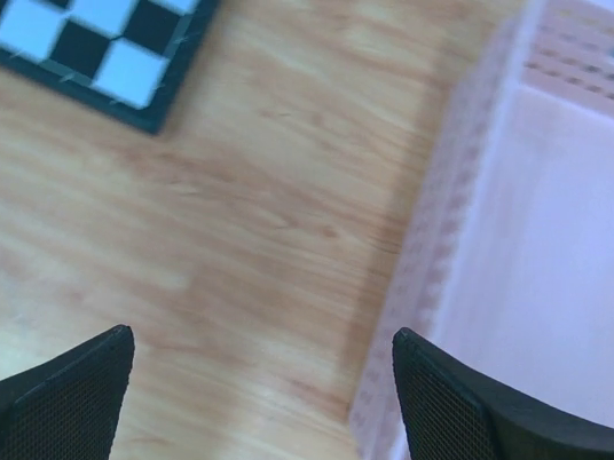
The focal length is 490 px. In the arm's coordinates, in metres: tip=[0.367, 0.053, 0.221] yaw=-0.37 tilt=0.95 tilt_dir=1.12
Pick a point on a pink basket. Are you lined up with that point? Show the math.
Pink basket: pixel (583, 274)
Going straight down, the gripper lands at: (240, 321)
Gap right in the image ~ 0.253 m
Gap up in the image ~ 0.035 m
Image right, in the arm's axes = (cos(yaw), sin(yaw)) = (cos(-0.37), sin(-0.37)) = (0.932, -0.362)
Image up, in the arm's axes = (-sin(yaw), cos(yaw)) = (0.362, 0.932)
Move = gap right * image right + gap up * image up = 0.253 * (0.932, -0.362) + 0.035 * (0.362, 0.932) = (0.248, -0.059) m
New position = tip + move = (0.367, 0.053) + (0.248, -0.059) = (0.615, -0.006) m
Length of the move = sqrt(0.248**2 + (-0.059)**2) = 0.255 m
Lined up (within 0.02 m)? 0.255 >= 0.02, so no
